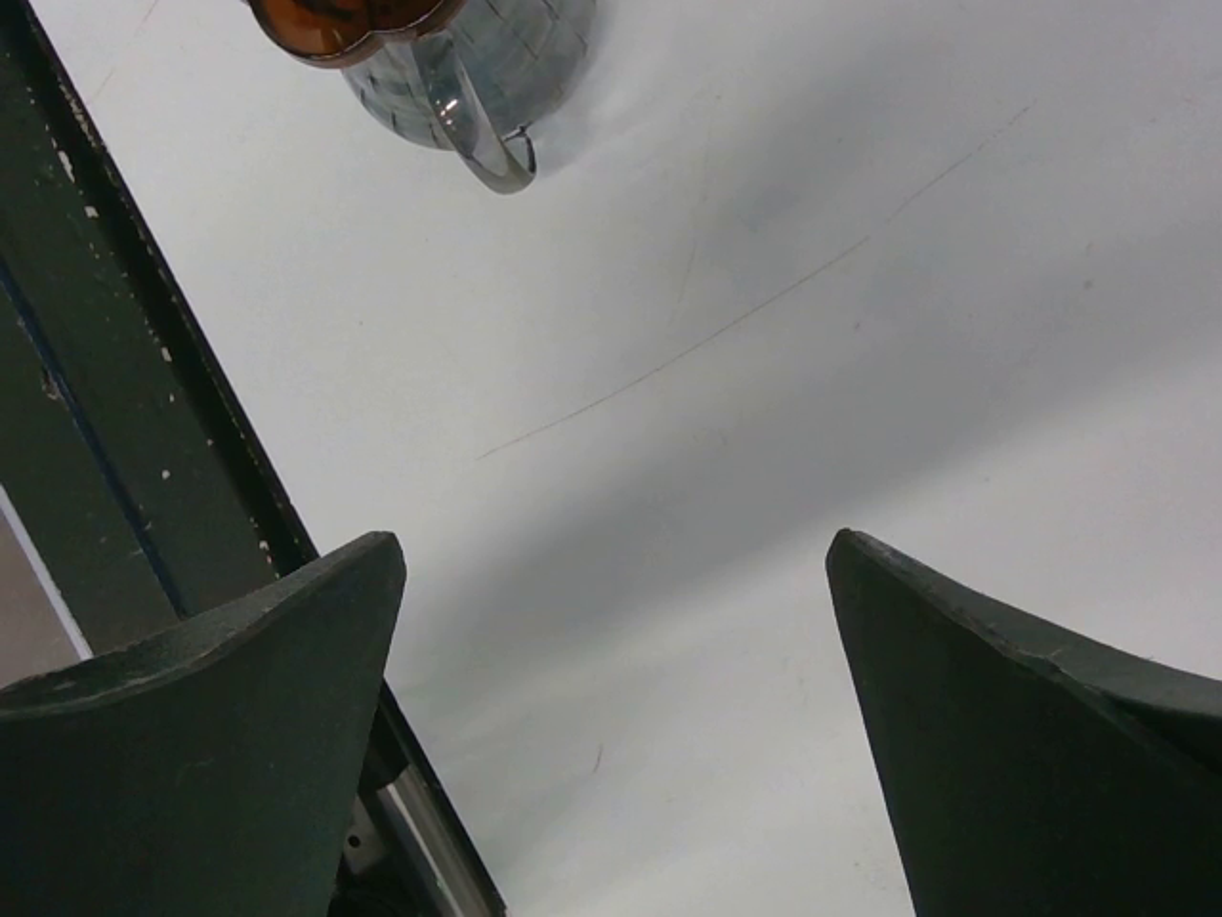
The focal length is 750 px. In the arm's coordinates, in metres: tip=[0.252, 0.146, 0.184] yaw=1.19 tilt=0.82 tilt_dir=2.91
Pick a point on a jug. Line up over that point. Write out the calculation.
Jug: at (487, 86)
Where the gripper would land: (683, 469)
Gap right in the image ≈ -0.065 m
Gap up in the image ≈ 0.141 m
Image right, in the arm's axes = (cos(yaw), sin(yaw)) = (cos(1.19), sin(1.19)) = (0.372, 0.928)
Image up, in the arm's axes = (-sin(yaw), cos(yaw)) = (-0.928, 0.372)
Move = gap right * image right + gap up * image up = -0.065 * (0.372, 0.928) + 0.141 * (-0.928, 0.372) = (-0.155, -0.008) m
Target = tip + move = (0.252, 0.146) + (-0.155, -0.008) = (0.097, 0.138) m
Length of the move = sqrt((-0.155)^2 + (-0.008)^2) = 0.155 m
Lined up before the move (within 0.02 m)? 0.155 >= 0.02, so no
